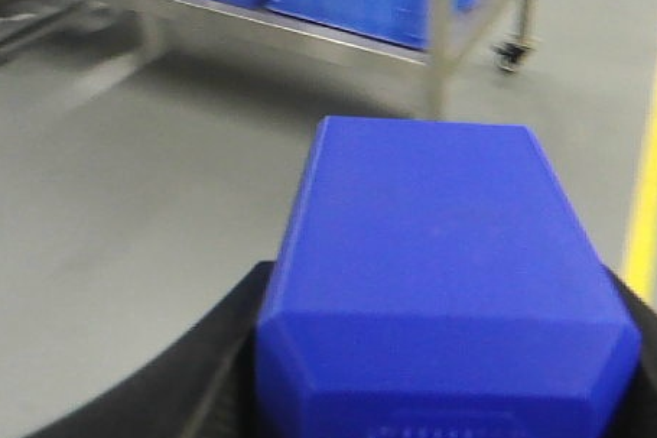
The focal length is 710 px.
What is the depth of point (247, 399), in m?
0.095
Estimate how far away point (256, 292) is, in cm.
10.9
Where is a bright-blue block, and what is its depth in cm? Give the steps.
Position in the image: (445, 328)
Endpoints: (262, 312), (625, 312)
Apparent span = 625 - 262 = 363 px
Real span ≈ 4.8 cm
Depth = focal length × real span / apparent span = 710 × 4.8 / 363 = 9.4 cm
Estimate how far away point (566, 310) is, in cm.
9.5
